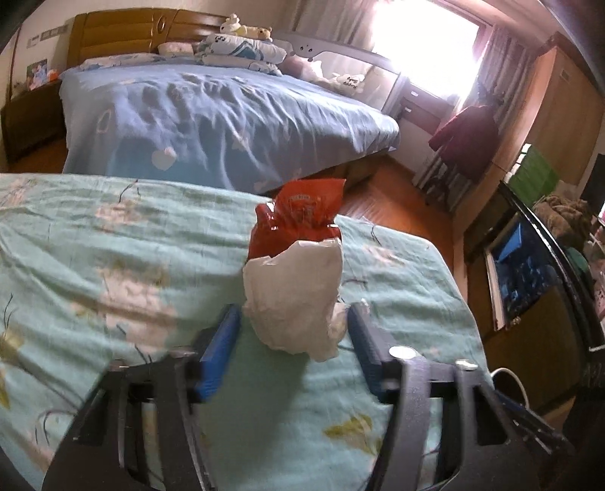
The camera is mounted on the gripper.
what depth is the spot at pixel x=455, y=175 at 1785 mm
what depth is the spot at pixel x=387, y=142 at 1236 mm
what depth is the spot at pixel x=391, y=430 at 40 mm
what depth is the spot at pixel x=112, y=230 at 151 mm
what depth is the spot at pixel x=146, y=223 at 169 mm
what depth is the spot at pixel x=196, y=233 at 178 mm
